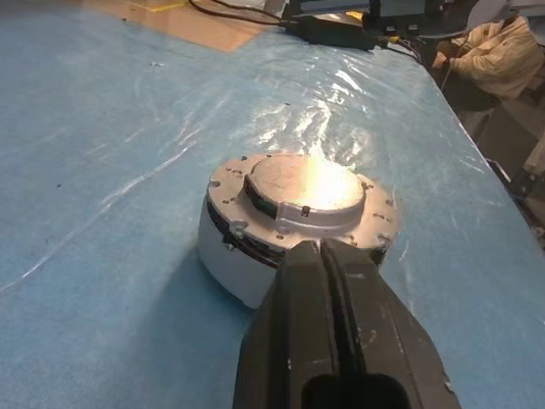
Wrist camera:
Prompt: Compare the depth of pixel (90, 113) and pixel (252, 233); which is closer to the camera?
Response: It looks like pixel (252, 233) is nearer.

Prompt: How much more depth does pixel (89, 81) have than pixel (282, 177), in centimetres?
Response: Approximately 18.5cm.

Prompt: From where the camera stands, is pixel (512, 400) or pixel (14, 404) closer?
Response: Going with pixel (14, 404).

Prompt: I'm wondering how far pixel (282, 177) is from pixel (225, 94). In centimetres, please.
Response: About 26.7cm.

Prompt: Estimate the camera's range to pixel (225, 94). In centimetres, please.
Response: Depth: 41.6cm.

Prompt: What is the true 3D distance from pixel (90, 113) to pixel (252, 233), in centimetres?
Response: I'd say 21.4cm.

